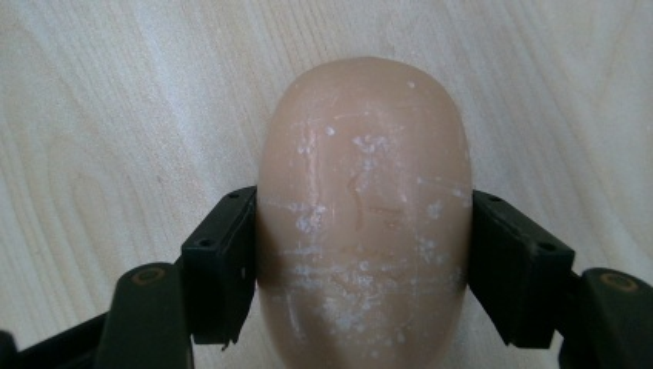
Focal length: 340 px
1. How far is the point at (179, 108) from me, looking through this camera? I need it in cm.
About 10.4cm.
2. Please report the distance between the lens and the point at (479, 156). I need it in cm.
About 10.6cm.
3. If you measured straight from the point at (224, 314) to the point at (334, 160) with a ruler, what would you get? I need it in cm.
About 3.9cm.
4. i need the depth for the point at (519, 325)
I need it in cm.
About 6.9cm.
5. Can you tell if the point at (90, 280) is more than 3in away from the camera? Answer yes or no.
Yes.
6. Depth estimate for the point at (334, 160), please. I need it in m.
About 0.070m.
